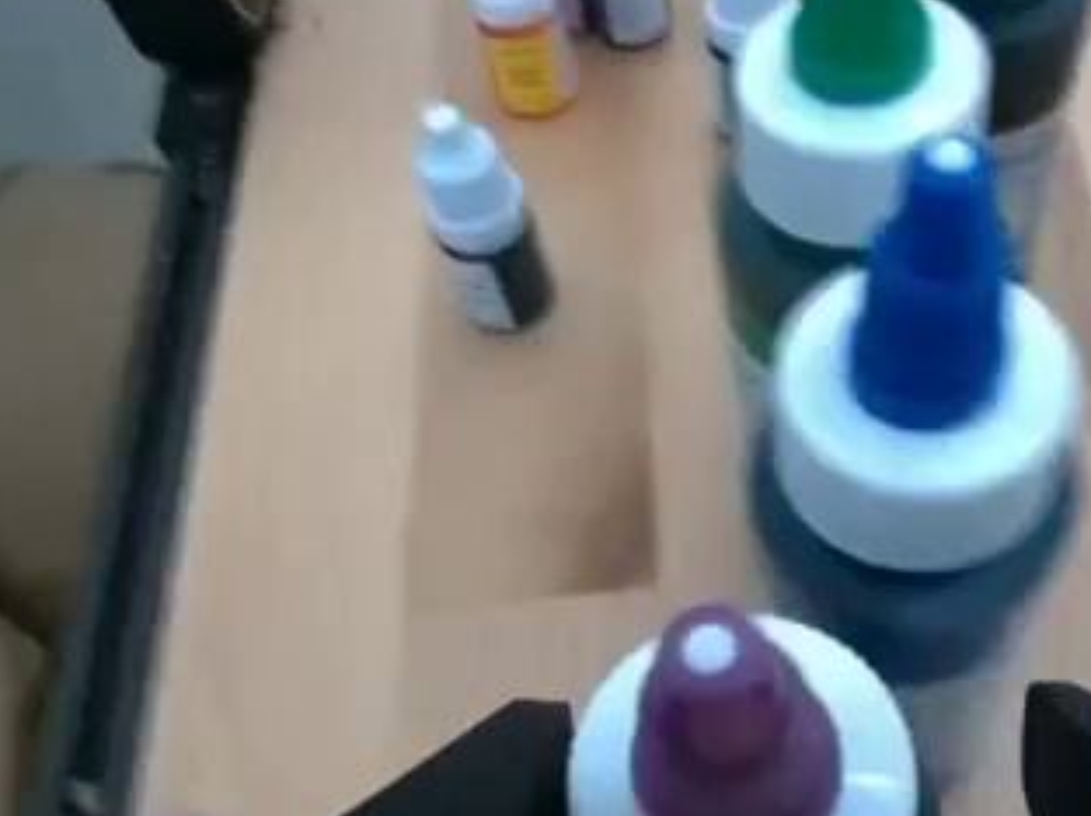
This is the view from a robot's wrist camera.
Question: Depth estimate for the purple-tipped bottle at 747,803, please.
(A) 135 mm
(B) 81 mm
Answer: (B)

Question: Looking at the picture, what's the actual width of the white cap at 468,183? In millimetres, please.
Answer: 16 mm

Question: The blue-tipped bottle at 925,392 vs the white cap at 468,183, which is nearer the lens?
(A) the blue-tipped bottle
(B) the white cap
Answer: (A)

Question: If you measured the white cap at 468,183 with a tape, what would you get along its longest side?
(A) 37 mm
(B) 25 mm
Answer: (B)

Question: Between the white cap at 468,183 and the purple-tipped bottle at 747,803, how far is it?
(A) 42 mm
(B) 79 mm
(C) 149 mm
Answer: (C)

